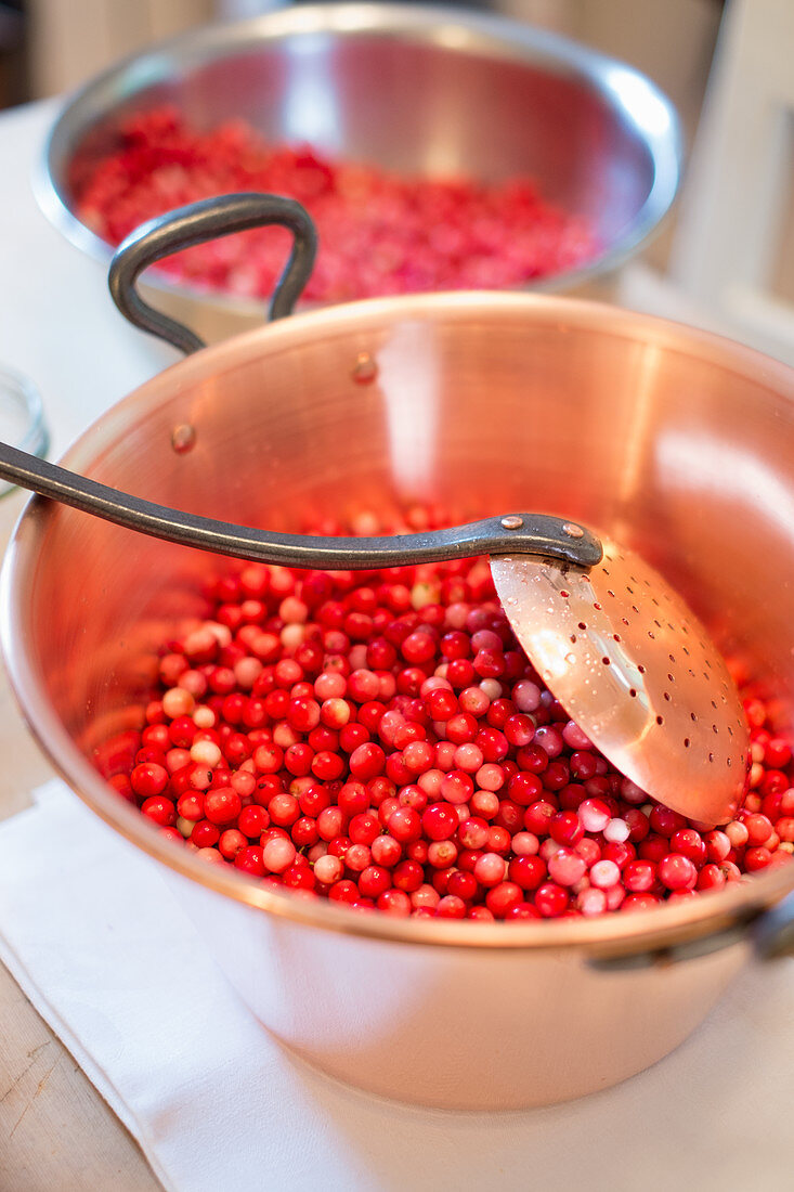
Of the pot handle located at <196, 234> and the pile of red berries located at <342, 211>, is the latter farther from the camera? Answer yes or no. -> Yes.
For this image, determine the depth of pixel <121, 982>. No need to be exact. Spell it out. -> Six hundred seventy-six millimetres.
Need to know if pixel <284, 759> is further from the camera than pixel <29, 266>. Answer yes or no. -> No.
what's the real distance the pile of red berries located at <342, 211> to the pot handle located at <196, 234>
No need to be exact. Spell it out. -> Three hundred fifty-three millimetres.
need distance pixel <340, 243> to pixel <284, 759>
No need to be exact. Spell it out. -> Three hundred eighty-six millimetres.
Depth of pixel <340, 243> from the viewer? No need to be exact. Spell it out. -> Nine hundred eighty-five millimetres.
What is the Euclidean distance between pixel <121, 982> and pixel <29, 266>? No need to be exact. Spell it out. -> Four hundred seventy-two millimetres.
